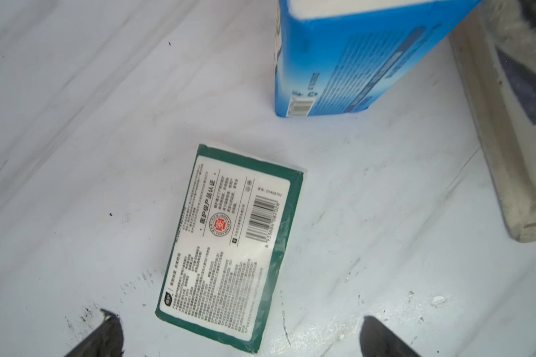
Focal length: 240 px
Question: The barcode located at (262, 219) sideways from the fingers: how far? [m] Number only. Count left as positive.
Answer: -0.016

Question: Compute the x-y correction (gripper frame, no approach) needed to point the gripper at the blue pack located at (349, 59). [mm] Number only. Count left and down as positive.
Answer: (-61, -90)

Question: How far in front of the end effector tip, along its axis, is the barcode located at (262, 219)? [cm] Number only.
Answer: 9.7

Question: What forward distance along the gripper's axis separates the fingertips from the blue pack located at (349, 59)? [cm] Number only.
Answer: 9.3

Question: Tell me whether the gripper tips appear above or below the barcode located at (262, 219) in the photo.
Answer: below

